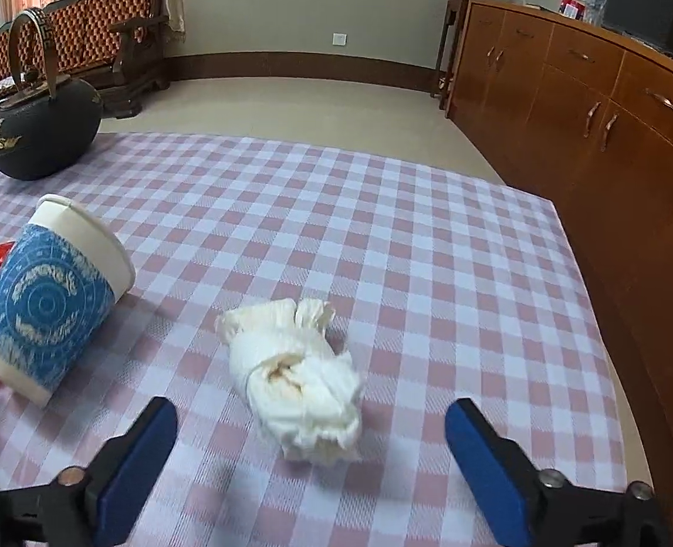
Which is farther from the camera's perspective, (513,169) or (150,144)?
(513,169)

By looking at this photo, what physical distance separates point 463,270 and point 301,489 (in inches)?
6.38

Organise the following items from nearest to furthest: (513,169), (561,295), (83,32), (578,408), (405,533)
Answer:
(405,533), (578,408), (561,295), (513,169), (83,32)

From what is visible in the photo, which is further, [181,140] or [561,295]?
[181,140]

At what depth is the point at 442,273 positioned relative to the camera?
21.6cm

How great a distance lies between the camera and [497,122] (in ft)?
4.463

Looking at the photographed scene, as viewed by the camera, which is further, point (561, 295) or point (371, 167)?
point (371, 167)

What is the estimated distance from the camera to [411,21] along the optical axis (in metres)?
1.876

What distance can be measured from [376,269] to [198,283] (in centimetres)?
10.4

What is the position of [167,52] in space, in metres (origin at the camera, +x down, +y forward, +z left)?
(-1.533, 1.912, 1.100)

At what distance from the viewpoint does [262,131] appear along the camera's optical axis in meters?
1.440

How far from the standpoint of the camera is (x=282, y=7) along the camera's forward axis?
1.800 metres

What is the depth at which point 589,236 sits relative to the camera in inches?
34.11

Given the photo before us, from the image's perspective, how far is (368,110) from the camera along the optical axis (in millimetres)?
1769

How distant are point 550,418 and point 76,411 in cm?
23.3

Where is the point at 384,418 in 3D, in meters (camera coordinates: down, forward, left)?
(0.062, 0.145, -0.021)

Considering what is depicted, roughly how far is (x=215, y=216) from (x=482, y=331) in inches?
7.33

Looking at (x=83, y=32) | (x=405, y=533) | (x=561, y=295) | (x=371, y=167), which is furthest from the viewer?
(x=83, y=32)

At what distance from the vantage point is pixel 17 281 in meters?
0.107

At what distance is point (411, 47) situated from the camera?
2.016 meters

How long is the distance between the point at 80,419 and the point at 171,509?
0.062 meters

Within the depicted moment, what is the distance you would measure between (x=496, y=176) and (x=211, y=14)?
1958 millimetres

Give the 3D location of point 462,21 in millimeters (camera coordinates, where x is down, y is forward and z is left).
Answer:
(-1408, 1555, -719)
